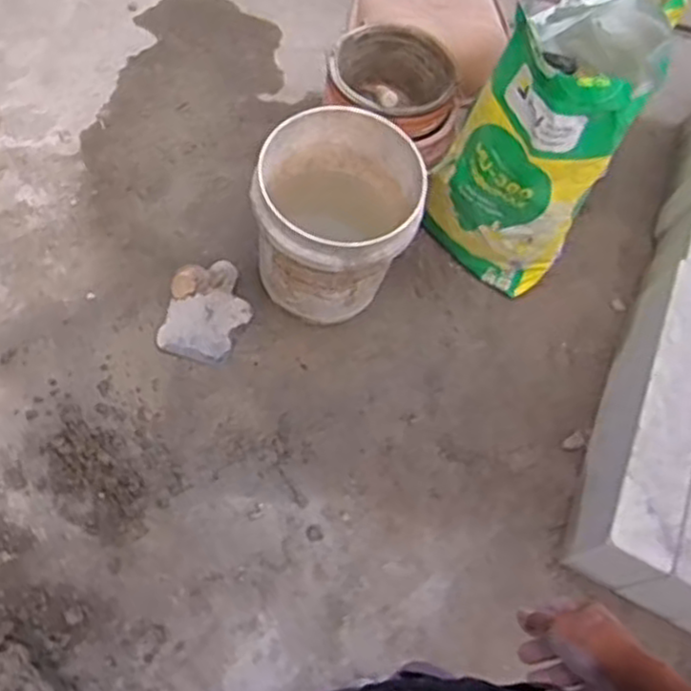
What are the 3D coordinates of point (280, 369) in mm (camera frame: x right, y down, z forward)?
(-139, 47, 1569)

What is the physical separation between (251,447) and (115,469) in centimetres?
26.7

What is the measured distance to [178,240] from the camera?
5.388 feet

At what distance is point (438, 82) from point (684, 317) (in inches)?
26.61

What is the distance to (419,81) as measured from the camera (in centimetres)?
163.9

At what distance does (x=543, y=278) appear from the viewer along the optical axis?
1.765 m

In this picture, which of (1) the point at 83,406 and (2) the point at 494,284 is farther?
(2) the point at 494,284

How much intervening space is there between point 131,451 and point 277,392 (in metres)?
0.313

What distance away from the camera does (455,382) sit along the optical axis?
1.632 meters

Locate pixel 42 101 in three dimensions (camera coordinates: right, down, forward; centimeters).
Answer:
(-75.3, -60.6, 173.7)

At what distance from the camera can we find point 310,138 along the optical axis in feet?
4.950

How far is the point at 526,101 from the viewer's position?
1356mm

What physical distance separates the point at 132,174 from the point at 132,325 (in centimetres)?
39.8

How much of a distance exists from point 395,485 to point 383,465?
43 mm

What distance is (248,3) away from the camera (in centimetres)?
204.6

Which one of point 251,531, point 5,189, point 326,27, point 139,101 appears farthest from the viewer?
point 326,27

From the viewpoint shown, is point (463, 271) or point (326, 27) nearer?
point (463, 271)

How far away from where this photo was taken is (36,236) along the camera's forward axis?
5.202ft

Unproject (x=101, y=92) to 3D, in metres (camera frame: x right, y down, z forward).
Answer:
(-0.618, -0.644, 1.793)

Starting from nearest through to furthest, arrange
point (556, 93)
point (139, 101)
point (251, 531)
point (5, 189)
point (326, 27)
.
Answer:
point (556, 93)
point (251, 531)
point (5, 189)
point (139, 101)
point (326, 27)

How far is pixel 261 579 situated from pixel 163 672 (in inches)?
8.84

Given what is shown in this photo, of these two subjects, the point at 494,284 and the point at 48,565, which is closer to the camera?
the point at 48,565

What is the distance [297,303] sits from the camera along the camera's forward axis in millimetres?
1554
